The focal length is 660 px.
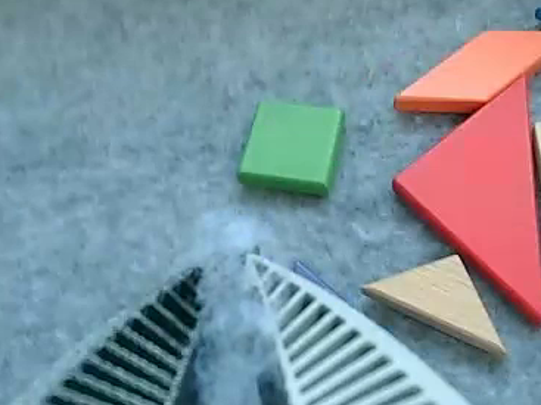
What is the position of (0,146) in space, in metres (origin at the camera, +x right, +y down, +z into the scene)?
(-0.111, -0.023, 0.275)

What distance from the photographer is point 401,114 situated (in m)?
0.252

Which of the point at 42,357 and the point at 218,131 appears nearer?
the point at 42,357

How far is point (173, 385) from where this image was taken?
96 millimetres

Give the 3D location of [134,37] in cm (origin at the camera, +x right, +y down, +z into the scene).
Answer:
(-6.0, -7.3, 29.1)

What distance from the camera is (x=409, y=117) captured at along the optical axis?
0.824 feet

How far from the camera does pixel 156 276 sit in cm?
23.8

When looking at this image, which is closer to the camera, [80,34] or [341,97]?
[341,97]

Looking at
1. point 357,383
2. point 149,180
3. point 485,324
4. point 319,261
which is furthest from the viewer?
point 149,180

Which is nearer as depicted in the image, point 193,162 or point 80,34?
point 193,162

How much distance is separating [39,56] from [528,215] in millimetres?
214

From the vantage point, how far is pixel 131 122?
0.885ft

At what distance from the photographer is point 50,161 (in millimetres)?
268

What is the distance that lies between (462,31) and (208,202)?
0.123 metres

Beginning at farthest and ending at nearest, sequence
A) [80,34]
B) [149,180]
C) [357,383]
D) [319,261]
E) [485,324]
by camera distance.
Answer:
[80,34], [149,180], [319,261], [485,324], [357,383]

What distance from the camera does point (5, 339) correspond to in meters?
0.237

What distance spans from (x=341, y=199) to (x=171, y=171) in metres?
0.067

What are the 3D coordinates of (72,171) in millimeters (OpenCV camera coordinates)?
(-78, -12, 264)

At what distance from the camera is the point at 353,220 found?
235 millimetres

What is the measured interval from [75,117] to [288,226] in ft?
0.343

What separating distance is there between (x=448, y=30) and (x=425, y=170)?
71mm

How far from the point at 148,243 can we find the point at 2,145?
83 millimetres

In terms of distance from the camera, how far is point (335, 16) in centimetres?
27.9
